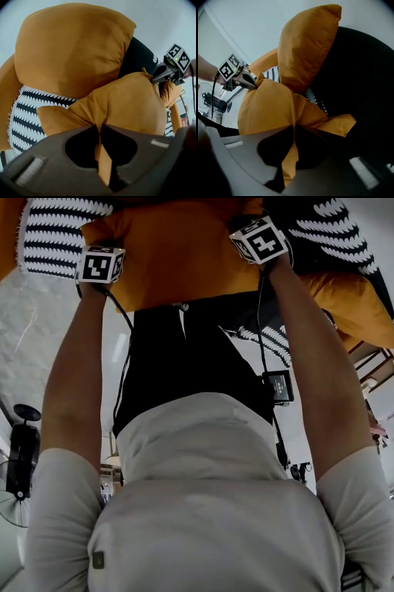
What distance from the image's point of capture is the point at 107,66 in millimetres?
162

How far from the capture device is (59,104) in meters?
0.22

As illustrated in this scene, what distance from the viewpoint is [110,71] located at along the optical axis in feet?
0.58

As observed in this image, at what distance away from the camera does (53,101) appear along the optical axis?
21.3cm

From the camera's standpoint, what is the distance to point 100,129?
0.10 metres

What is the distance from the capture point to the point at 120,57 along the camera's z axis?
0.16 m

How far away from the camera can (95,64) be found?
15.9 cm
